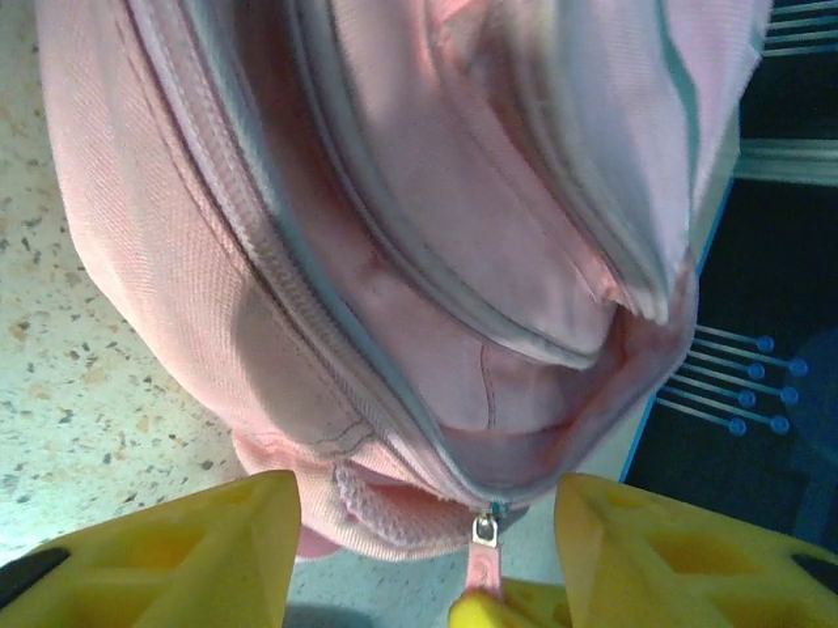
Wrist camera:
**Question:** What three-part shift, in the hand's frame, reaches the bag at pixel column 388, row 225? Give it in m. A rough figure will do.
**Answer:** left: 0.01; up: 0.04; forward: 0.05

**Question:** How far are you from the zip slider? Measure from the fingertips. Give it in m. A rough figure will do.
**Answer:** 0.07

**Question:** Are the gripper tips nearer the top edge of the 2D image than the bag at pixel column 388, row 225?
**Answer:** no

